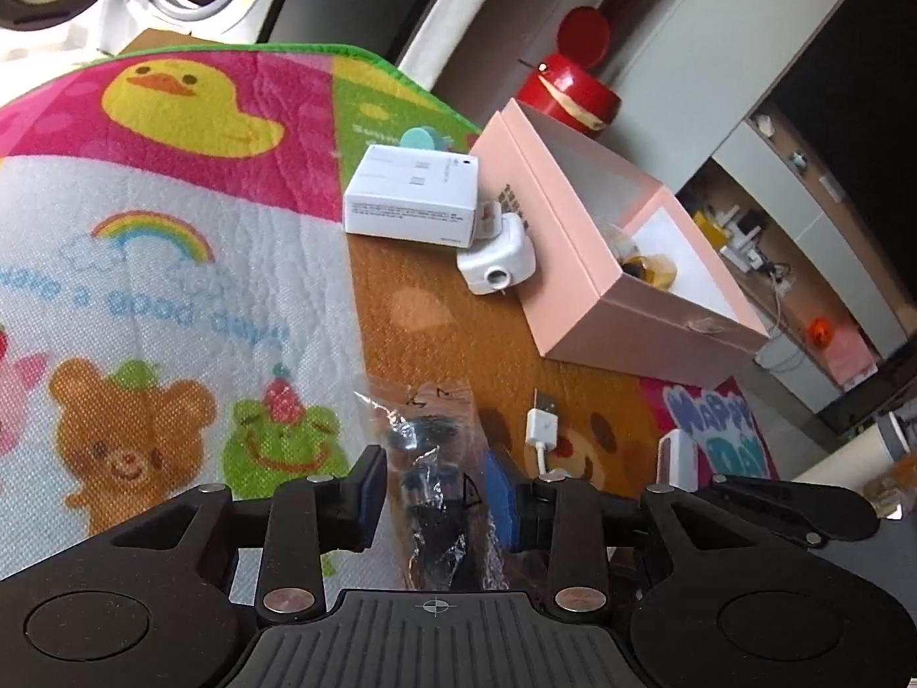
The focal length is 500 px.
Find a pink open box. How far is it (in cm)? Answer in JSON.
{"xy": [605, 251], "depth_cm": 24.2}
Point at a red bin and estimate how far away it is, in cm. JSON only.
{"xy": [568, 92], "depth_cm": 110.1}
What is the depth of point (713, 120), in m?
1.406
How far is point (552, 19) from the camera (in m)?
1.163
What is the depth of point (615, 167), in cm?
41.1
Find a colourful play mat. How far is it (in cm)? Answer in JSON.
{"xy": [102, 270], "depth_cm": 16.1}
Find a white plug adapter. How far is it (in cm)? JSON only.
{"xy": [499, 264], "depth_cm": 25.4}
